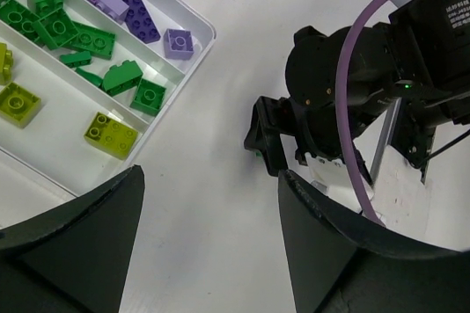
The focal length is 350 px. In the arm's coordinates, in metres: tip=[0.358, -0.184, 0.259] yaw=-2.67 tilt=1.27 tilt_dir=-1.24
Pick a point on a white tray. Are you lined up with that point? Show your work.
White tray: at (48, 136)
Spot straight below the gripper: (120, 225)
Error right in the picture ≈ -0.083 m
Error up in the picture ≈ 0.085 m
Picture right, in the arm's axes = (cos(yaw), sin(yaw)) = (cos(-2.67), sin(-2.67)) = (-0.891, -0.454)
Picture up, in the arm's axes = (-sin(yaw), cos(yaw)) = (0.454, -0.891)
Move = error right * picture right + error up * picture up = -0.083 * (-0.891, -0.454) + 0.085 * (0.454, -0.891) = (0.113, -0.038) m
New position = tip + move = (0.358, -0.184) + (0.113, -0.038) = (0.471, -0.222) m
Length of the move = sqrt(0.113^2 + (-0.038)^2) = 0.119 m
Lined up (within 0.02 m)? 0.119 >= 0.02, so no
